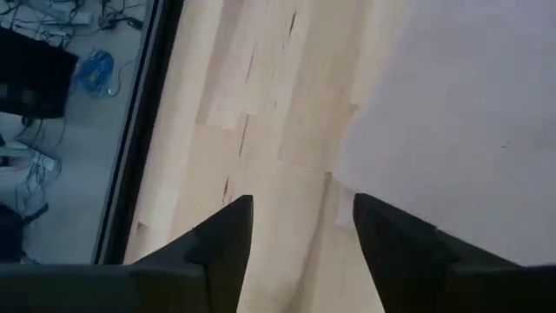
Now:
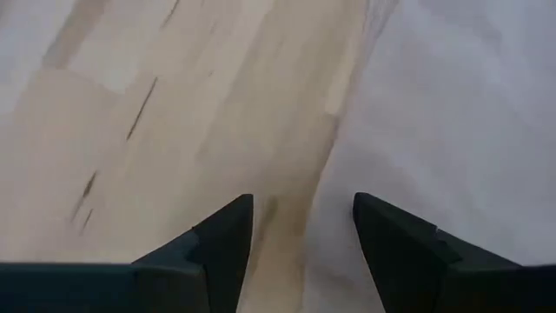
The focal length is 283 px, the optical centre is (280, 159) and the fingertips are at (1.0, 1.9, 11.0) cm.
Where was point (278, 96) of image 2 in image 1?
[318, 105]
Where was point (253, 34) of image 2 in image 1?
[296, 69]
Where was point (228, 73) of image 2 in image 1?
[285, 100]
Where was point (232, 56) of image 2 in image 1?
[286, 88]
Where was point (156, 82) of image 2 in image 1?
[248, 117]
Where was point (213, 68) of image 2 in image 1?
[276, 100]
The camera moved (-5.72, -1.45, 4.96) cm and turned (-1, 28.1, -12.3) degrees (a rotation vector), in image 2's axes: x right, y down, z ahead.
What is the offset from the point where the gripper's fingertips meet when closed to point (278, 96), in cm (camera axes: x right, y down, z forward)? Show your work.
Match in image 1: (318, 105)
Lens distortion: small
With the camera's turn undone = (318, 105) rotated by (1, -28.1, 12.3) degrees = (188, 91)
Parallax in x = 188 - 278 = -90 px
Pixels from centre = 188 - 280 = -92 px
Depth = (focal length * move right - pixels from centre * move ahead) / parallax = (283 * (-5.72) - (-92) * 4.96) / (-90) = (-1618.76 - (-456.32)) / (-90) = -1162.44 / (-90) = 12.9 cm
Right of the camera = (x - centre x) * depth / focal length = (278 - 280) * 12.9 / 283 = -0.1 cm
Down from the camera = (y - centre y) * depth / focal length = (96 - 159) * 12.9 / 283 = -2.9 cm
From the fingertips = (right, down, depth) - fingertips = (-0.1, -2.9, 12.9) - (1.0, 1.9, 11.0) = (-1.1, -4.8, 1.9) cm
Would the fingertips close on that exact spot? no
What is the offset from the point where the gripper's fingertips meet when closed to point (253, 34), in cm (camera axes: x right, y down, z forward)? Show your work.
Match in image 1: (296, 69)
Lens distortion: small
With the camera's turn undone = (296, 69) rotated by (1, -28.1, 12.3) degrees = (172, 46)
Parallax in x = 172 - 253 = -81 px
Pixels from centre = 172 - 280 = -108 px
Depth = (focal length * move right - pixels from centre * move ahead) / parallax = (283 * (-5.72) - (-108) * 4.96) / (-81) = (-1618.76 - (-535.68)) / (-81) = -1083.08 / (-81) = 13.4 cm
Right of the camera = (x - centre x) * depth / focal length = (253 - 280) * 13.4 / 283 = -1.3 cm
Down from the camera = (y - centre y) * depth / focal length = (34 - 159) * 13.4 / 283 = -5.9 cm
From the fingertips = (right, down, depth) - fingertips = (-1.3, -5.9, 13.4) - (1.0, 1.9, 11.0) = (-2.3, -7.8, 2.4) cm
Would the fingertips close on that exact spot? no
